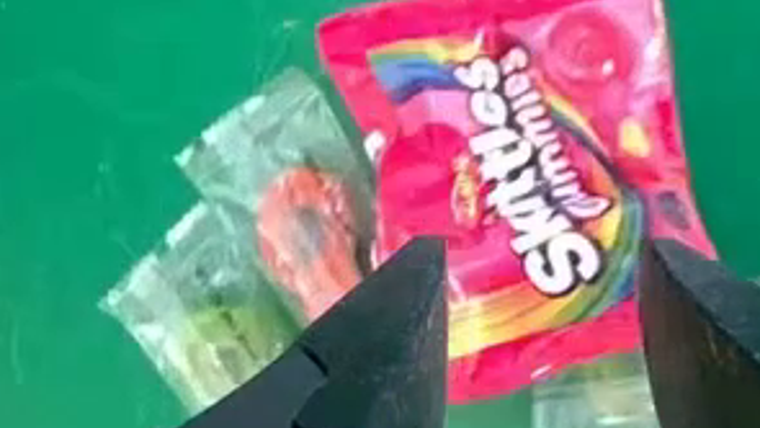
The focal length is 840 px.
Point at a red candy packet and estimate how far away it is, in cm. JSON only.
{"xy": [503, 73], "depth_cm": 18.5}
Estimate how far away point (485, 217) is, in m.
0.179
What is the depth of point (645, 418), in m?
0.187
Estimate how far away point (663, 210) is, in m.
0.180
